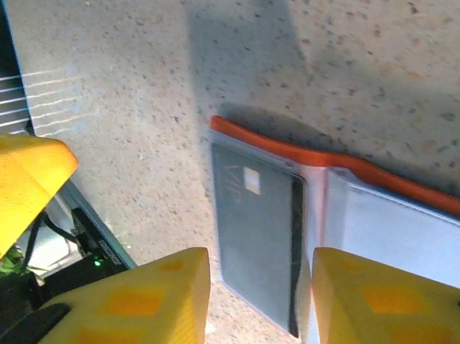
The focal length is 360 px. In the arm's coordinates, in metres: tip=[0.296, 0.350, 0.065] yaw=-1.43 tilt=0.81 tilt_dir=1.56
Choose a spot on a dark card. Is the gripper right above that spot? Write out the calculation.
Dark card: at (258, 225)
Where the gripper would land: (350, 204)
Error right in the image ≈ -0.045 m
Error up in the image ≈ -0.030 m
Image right, in the arm's axes = (cos(yaw), sin(yaw)) = (cos(-1.43), sin(-1.43)) = (0.140, -0.990)
Image up, in the arm's axes = (-sin(yaw), cos(yaw)) = (0.990, 0.140)
Move = error right · image right + error up · image up = -0.045 · (0.140, -0.990) + (-0.030) · (0.990, 0.140) = (-0.036, 0.040) m
New position = tip + move = (0.296, 0.350) + (-0.036, 0.040) = (0.260, 0.390) m
Length of the move = √((-0.036)² + 0.040²) = 0.054 m
Lined up (within 0.02 m)? 0.054 ≥ 0.02, so no
